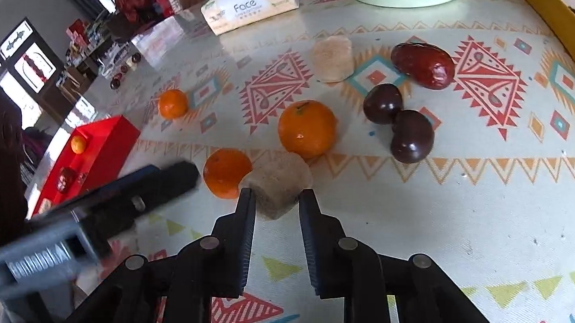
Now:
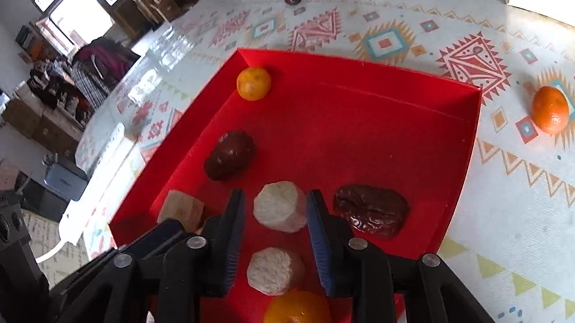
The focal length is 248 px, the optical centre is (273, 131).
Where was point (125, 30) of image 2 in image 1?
[53, 117]
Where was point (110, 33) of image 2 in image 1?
[40, 121]
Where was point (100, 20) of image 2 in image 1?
[30, 109]
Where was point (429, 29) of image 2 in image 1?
[154, 84]
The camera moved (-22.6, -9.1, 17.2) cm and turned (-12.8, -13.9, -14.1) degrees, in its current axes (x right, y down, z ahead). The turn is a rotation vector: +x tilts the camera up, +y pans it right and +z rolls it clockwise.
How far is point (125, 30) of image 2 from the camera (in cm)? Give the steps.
Match in image 1: (53, 117)
Lens distortion: too large to triangulate
Estimated depth ~ 367.3 cm
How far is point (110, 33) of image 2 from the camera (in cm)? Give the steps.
Match in image 1: (40, 121)
Lens distortion: too large to triangulate
Estimated depth ~ 353.2 cm
